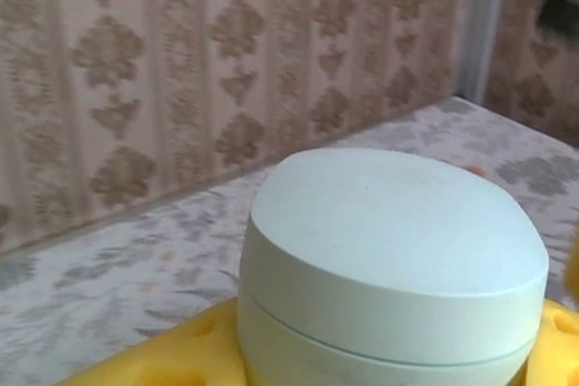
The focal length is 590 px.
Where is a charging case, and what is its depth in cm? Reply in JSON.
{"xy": [395, 272], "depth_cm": 6.2}
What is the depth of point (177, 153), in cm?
64.8
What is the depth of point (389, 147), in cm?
76.0
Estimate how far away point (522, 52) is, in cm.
91.1
